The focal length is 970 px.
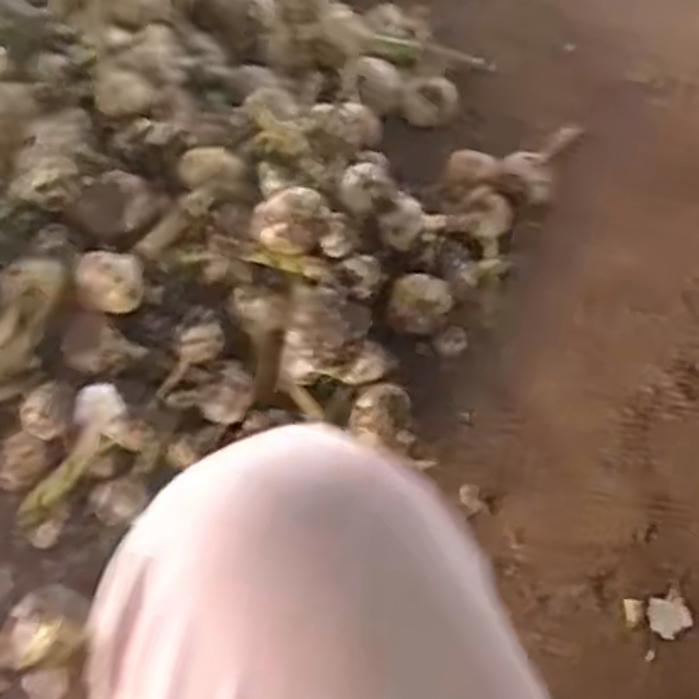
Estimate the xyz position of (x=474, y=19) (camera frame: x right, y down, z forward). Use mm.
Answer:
(147, -377, 1132)

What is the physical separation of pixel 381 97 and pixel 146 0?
0.241 metres

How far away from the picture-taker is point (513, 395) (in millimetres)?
816

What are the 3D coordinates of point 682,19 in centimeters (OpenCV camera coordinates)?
(38.1, -37.3, 110.0)

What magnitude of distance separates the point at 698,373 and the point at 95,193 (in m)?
0.531

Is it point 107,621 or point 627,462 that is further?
point 627,462

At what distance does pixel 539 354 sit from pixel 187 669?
0.568 m

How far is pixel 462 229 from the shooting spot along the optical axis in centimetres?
85.3

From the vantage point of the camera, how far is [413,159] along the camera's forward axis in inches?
45.94

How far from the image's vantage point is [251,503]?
1.075 feet

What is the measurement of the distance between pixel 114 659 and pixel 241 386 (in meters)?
0.451

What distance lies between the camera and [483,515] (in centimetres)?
76.5

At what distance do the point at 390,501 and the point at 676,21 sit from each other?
94.3cm

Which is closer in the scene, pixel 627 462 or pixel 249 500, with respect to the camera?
pixel 249 500

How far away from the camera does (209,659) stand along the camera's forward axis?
0.317 meters

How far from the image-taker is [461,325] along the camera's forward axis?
0.874m

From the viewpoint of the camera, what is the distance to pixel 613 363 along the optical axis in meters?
0.825

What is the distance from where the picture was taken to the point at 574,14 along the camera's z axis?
1129 mm

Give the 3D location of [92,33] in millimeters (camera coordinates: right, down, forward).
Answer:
(-229, -284, 921)

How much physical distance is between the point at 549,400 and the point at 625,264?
155 mm
